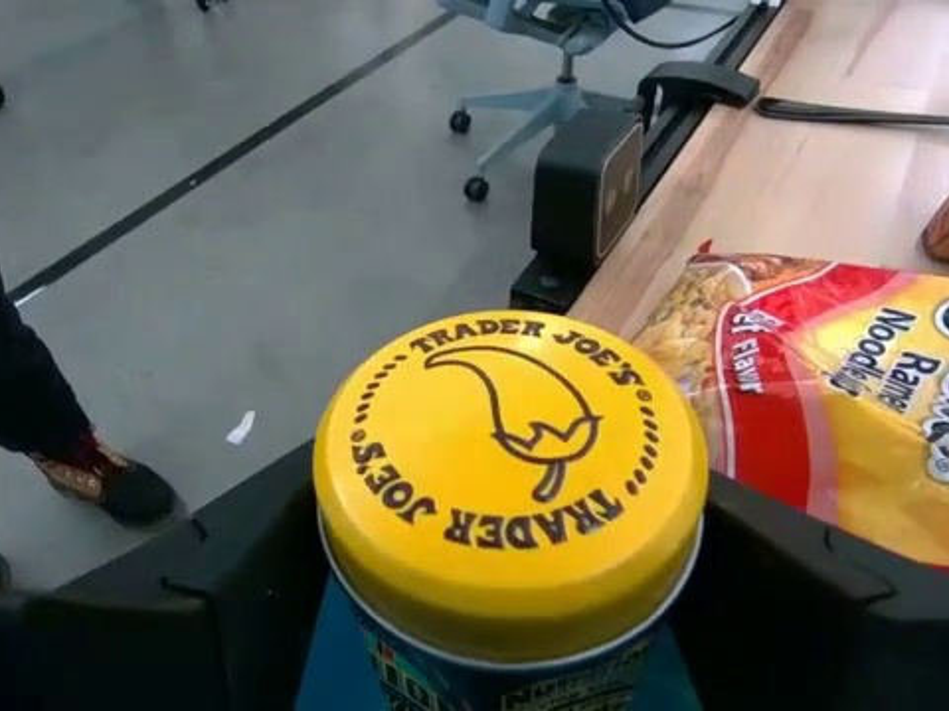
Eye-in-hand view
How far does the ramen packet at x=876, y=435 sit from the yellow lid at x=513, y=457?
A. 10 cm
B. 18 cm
A
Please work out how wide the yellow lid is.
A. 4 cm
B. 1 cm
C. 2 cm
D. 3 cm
A
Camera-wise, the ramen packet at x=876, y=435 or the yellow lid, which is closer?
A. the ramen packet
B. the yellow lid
B
